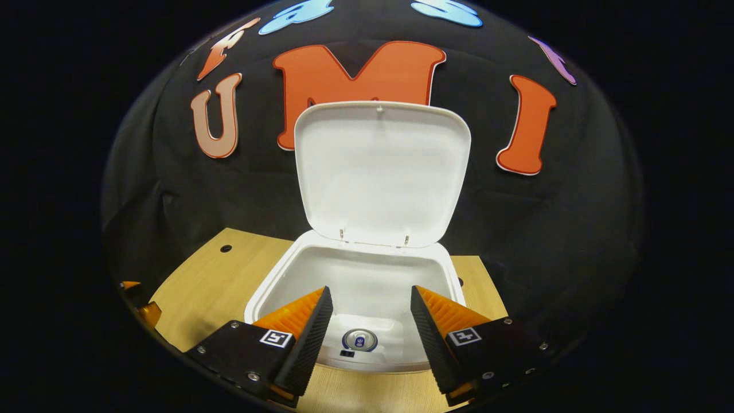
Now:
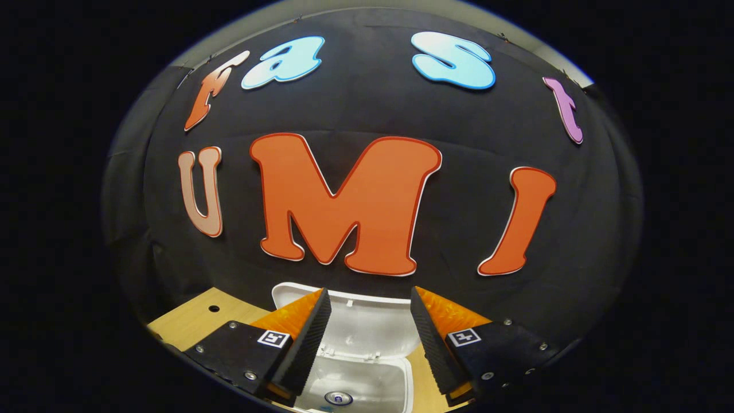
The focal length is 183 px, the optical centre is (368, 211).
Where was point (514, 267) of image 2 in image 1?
[531, 168]
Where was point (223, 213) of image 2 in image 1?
[240, 125]
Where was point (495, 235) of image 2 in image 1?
[506, 127]
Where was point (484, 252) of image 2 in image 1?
[500, 142]
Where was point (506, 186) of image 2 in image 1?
[507, 84]
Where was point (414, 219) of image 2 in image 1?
[428, 95]
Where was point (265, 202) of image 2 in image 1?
[286, 99]
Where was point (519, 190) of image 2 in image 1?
[521, 90]
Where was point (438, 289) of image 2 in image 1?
hidden
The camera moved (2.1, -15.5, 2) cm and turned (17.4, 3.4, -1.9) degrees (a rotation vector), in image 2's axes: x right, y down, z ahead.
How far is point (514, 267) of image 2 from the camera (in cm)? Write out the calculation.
In image 1: (531, 168)
Lens distortion: too large to triangulate
Estimated depth ~ 32.0 cm
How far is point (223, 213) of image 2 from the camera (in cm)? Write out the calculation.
In image 1: (240, 125)
Lens distortion: too large to triangulate
Estimated depth ~ 34.7 cm
